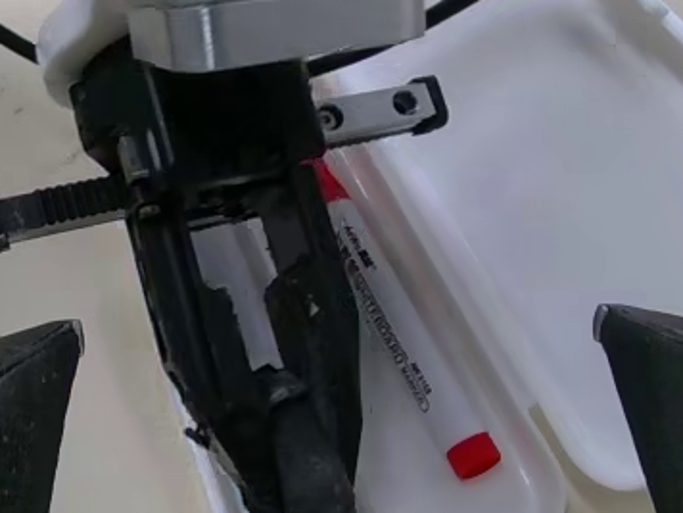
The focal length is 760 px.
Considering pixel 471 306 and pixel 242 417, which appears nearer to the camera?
pixel 242 417

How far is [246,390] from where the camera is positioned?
0.15m

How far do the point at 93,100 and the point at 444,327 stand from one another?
0.11m

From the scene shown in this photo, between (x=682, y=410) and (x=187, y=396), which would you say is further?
(x=187, y=396)

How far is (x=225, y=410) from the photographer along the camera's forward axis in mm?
147

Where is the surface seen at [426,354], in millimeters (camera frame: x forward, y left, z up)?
(212, -23, -27)

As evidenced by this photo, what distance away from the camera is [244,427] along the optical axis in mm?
148

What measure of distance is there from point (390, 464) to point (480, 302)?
0.05 meters

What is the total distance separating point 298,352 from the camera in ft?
0.52

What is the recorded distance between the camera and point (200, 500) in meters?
0.20

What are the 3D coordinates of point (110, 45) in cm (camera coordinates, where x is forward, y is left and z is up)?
(14.7, 4.6, 4.2)

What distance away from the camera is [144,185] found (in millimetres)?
146

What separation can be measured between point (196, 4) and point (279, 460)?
8.8 centimetres

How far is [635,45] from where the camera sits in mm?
239

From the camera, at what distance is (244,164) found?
0.491 feet

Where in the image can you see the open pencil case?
(662, 162)

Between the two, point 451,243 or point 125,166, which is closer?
point 125,166

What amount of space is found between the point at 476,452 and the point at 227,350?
8.0 cm
